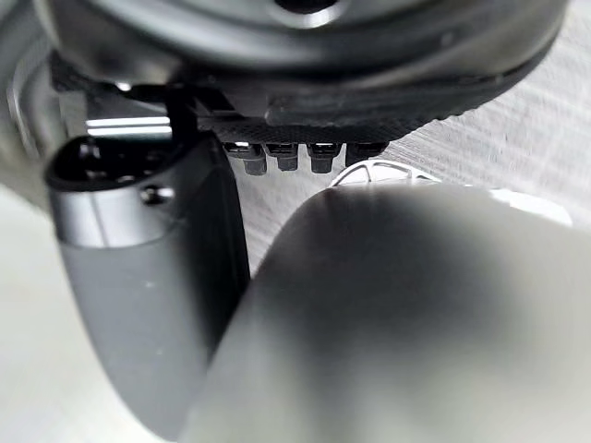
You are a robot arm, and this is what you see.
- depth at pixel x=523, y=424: 6.3cm.
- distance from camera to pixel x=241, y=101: 5.5cm.
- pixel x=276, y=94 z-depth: 5.2cm.
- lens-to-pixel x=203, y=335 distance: 6.1cm.
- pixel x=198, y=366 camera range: 6.3cm.
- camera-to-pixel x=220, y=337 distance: 6.5cm.
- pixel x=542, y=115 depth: 50.0cm.
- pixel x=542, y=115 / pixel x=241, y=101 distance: 65.1cm.
